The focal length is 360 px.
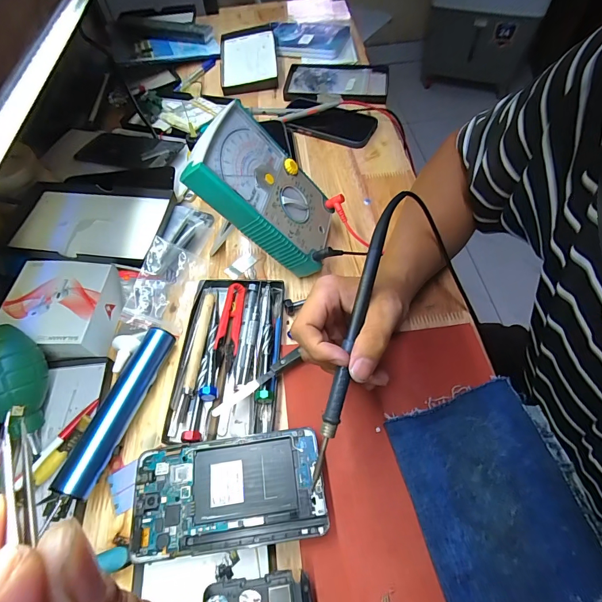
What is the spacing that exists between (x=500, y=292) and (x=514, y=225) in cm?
102.9

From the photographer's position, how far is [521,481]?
0.289 metres

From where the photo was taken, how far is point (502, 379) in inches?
12.93

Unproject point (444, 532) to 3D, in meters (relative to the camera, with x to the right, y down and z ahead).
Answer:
(0.108, 0.174, 0.272)

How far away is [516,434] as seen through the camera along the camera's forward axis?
0.306 meters

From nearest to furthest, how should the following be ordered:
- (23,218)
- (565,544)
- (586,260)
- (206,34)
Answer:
(586,260)
(565,544)
(23,218)
(206,34)

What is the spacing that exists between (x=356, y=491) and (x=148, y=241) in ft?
1.169

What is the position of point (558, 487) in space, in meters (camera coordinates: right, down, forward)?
(0.203, 0.147, 0.286)

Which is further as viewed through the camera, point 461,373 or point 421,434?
point 461,373

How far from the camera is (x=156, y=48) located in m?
0.725

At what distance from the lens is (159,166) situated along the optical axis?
0.480m

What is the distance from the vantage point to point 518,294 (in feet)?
4.074

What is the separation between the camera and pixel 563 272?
0.840 feet

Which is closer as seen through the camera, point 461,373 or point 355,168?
point 461,373

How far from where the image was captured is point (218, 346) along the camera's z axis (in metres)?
0.352

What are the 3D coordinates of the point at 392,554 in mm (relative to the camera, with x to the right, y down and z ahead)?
(69, 190, 269)

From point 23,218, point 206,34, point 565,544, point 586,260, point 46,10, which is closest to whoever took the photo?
point 46,10

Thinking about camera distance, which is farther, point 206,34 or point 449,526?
point 206,34

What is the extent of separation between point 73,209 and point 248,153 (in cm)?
23.9

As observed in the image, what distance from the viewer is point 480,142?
0.351 meters

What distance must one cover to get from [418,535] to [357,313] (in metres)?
0.176

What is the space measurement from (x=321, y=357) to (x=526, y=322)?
128.2 cm

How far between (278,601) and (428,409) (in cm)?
18.5
